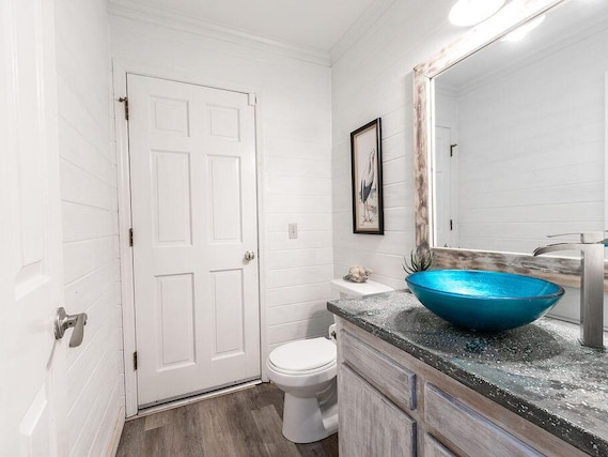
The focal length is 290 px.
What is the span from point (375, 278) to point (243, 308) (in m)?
0.96

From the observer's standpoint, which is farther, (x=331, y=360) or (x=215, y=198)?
(x=215, y=198)

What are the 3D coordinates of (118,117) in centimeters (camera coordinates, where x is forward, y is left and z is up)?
(171, 112, 67)

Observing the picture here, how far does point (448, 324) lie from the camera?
35.9 inches

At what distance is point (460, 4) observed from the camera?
1187 millimetres

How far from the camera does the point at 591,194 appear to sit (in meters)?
0.92

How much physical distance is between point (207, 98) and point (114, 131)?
0.61m

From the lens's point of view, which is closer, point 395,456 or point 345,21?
point 395,456

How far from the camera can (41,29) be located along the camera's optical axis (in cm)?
60

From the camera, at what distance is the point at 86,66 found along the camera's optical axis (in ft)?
4.17

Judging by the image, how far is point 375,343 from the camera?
0.94 meters

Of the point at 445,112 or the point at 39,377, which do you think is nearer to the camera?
the point at 39,377

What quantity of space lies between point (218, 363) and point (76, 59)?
6.03 ft

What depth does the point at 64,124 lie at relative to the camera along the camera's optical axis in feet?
3.29

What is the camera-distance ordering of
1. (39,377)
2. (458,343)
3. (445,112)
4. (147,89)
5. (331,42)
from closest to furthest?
(39,377), (458,343), (445,112), (147,89), (331,42)

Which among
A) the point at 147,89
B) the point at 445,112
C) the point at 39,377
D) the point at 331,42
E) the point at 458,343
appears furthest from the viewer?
the point at 331,42

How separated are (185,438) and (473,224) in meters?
1.86

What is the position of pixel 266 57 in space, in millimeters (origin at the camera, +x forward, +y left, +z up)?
(2106, 276, 1261)

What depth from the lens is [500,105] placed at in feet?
3.81

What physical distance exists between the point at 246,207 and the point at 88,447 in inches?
56.8

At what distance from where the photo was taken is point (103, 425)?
1.37 m

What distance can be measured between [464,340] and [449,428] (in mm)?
219

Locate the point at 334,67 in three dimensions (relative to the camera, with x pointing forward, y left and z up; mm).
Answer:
(2262, -245, 1270)
